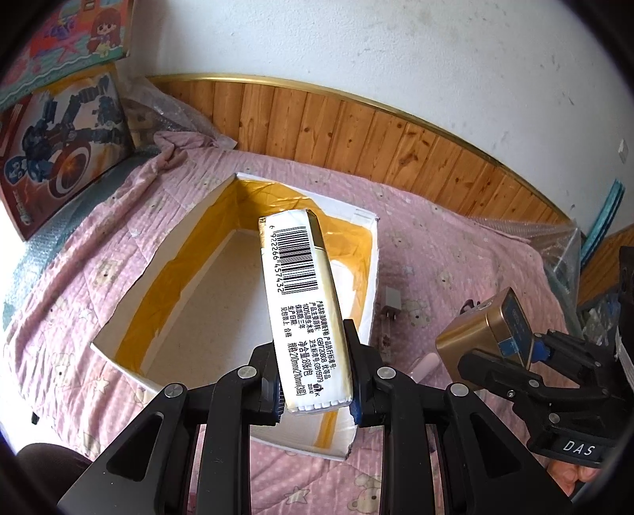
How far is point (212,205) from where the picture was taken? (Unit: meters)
~0.311 m
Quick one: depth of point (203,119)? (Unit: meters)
~0.582 m
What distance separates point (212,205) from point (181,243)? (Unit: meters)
~0.076 m
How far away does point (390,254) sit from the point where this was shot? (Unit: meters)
~0.475 m
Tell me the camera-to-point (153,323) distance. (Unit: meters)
~0.236 m
